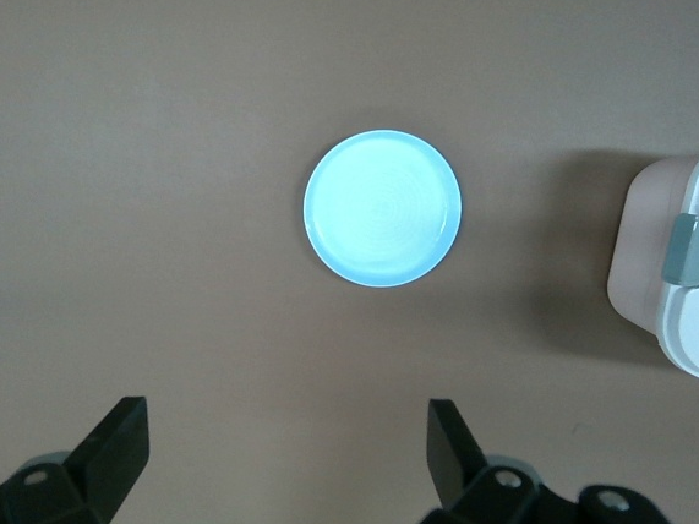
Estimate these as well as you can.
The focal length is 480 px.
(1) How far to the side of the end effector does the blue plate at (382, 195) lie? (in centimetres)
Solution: Right 8.8 cm
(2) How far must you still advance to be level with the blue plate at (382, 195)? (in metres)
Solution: 0.416 m
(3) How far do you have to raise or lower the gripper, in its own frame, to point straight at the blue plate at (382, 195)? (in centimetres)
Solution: Up 8.8 cm
